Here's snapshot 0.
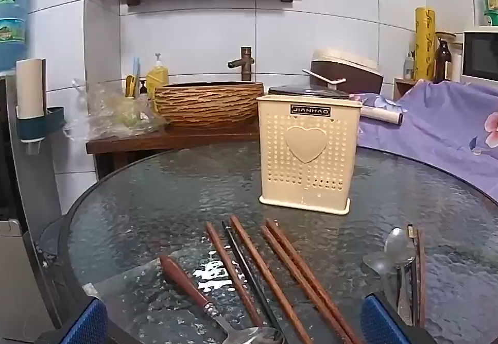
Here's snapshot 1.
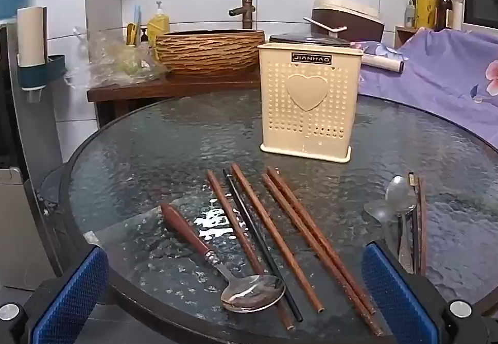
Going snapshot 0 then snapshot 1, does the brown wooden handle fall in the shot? no
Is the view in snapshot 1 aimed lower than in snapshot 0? yes
